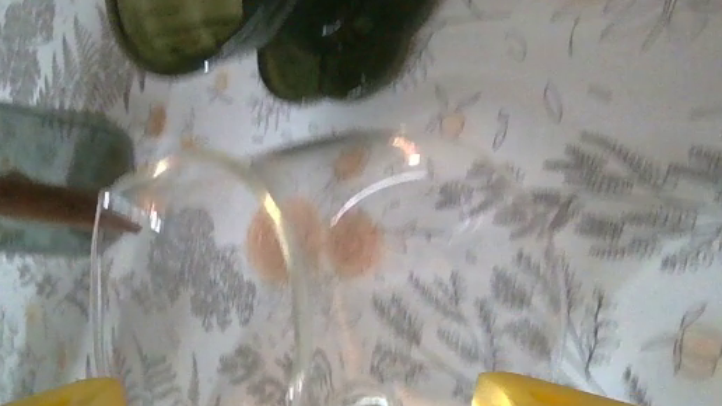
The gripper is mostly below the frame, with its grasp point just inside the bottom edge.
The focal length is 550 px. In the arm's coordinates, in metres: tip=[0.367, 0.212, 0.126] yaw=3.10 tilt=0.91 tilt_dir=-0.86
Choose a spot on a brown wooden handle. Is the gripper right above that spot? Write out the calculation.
Brown wooden handle: at (13, 196)
Going straight down, the gripper lands at: (526, 345)
Error right in the picture: about -0.184 m
Error up in the picture: about 0.062 m
Picture right, in the arm's axes = (cos(yaw), sin(yaw)) = (cos(3.10), sin(3.10)) = (-0.999, 0.042)
Picture up, in the arm's axes = (-sin(yaw), cos(yaw)) = (-0.042, -0.999)
Move = error right * picture right + error up * picture up = -0.184 * (-0.999, 0.042) + 0.062 * (-0.042, -0.999) = (0.181, -0.070) m
Goal = tip + move = (0.367, 0.212) + (0.181, -0.070) = (0.548, 0.142) m
Length of the move = sqrt(0.181^2 + (-0.070)^2) = 0.194 m
Lined up (within 0.02 m)? 0.194 >= 0.02, so no
